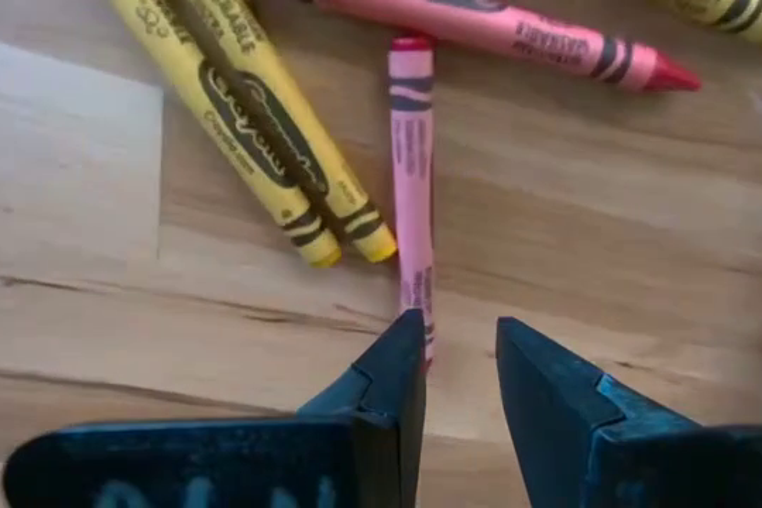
Needed: the hand-frame displacement taking the fingertips to the pink crayon at (x=412, y=184).
0.5 inches left, 1.3 inches up, 0.4 inches forward

